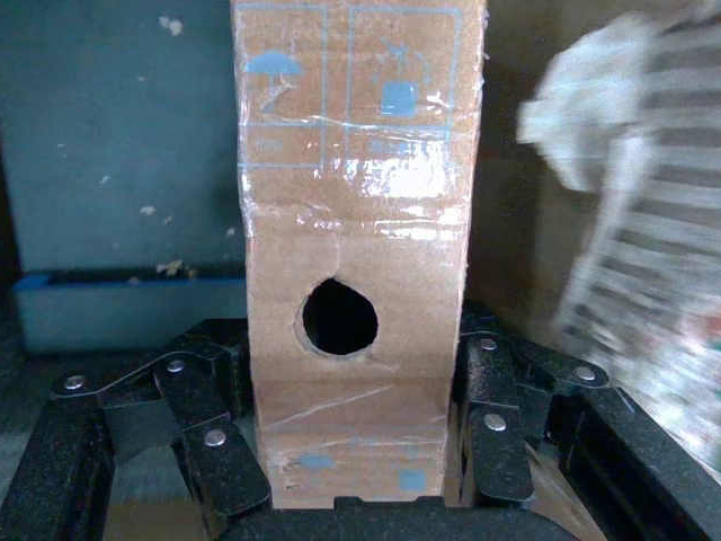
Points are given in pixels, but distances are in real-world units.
[request] how far is it pixel [287, 440] to pixel [149, 325]
Tell me briefly.
[reply] 16.3 cm
[request] Seen from the camera, which is farther off, pixel [143, 170] or the box @ [354, 242]? Tell me briefly.
[reply] The farther one is pixel [143, 170].
